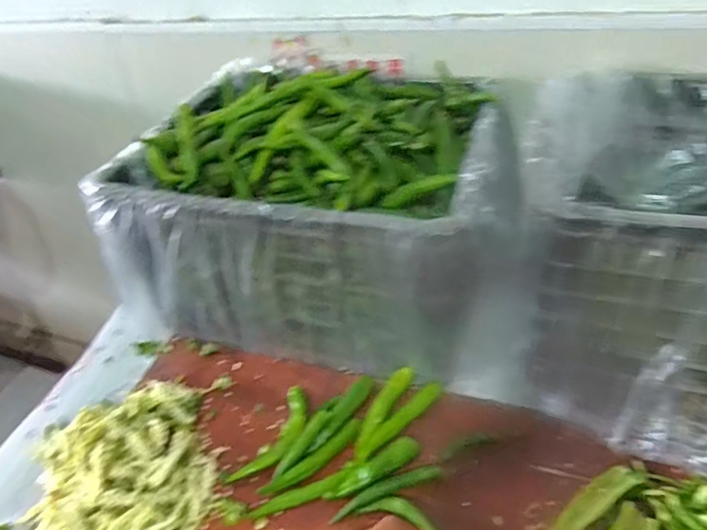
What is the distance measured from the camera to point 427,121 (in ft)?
2.15

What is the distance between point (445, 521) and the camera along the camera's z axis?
1.693ft

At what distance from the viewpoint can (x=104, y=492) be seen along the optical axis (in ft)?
1.75

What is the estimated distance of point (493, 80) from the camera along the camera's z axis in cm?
71.8

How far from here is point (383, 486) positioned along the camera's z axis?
53.6 cm

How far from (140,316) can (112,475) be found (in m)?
0.25

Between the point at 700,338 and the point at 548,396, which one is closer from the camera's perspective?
the point at 700,338

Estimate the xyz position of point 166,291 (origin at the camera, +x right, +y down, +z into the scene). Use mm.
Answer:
(-250, 35, 661)

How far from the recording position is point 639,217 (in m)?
0.43

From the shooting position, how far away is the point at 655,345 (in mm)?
508

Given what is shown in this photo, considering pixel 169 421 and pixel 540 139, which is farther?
pixel 169 421

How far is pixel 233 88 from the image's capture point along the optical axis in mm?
814

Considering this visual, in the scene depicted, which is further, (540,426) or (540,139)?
(540,426)

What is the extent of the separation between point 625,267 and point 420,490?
1.009 ft

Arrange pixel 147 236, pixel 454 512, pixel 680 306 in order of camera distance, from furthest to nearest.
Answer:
pixel 147 236
pixel 454 512
pixel 680 306

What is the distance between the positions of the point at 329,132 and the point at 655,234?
367mm

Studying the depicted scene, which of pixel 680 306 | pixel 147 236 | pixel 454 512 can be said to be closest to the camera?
pixel 680 306

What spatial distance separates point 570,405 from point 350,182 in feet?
1.19

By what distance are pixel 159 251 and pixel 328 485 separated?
334mm

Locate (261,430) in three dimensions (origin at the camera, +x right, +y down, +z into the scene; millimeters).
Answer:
(-115, 206, 621)

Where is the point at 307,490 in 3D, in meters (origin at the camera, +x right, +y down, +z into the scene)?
(-0.051, 0.249, 0.549)

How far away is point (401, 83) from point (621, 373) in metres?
0.49

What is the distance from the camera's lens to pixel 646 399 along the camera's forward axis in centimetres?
53.4
